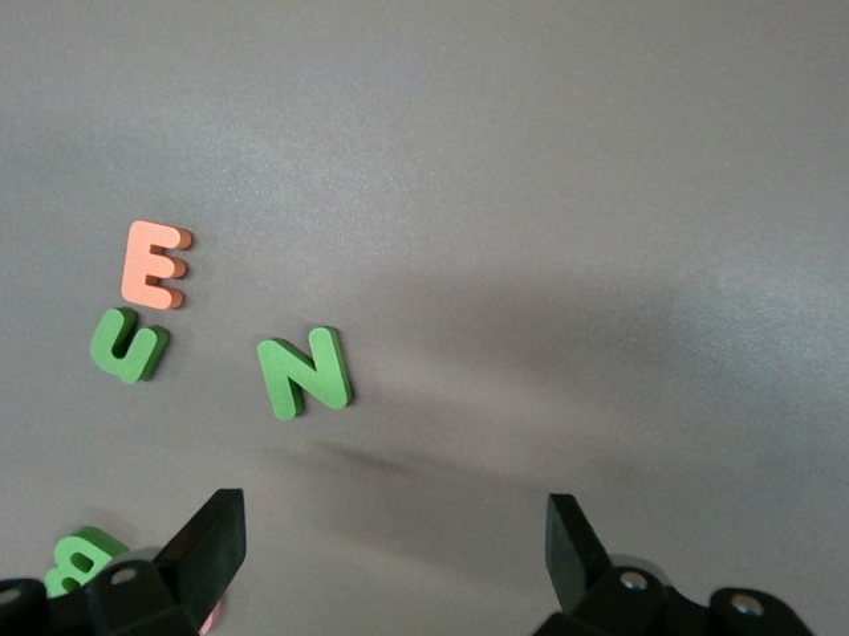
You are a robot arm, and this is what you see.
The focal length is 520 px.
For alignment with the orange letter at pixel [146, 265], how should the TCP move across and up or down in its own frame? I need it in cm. 9.5cm left, 8.1cm up
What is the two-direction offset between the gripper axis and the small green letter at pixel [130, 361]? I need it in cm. 10.4cm left, 4.5cm up
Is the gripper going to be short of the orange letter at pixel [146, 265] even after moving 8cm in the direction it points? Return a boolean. false
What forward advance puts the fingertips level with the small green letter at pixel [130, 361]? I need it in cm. 3.5cm
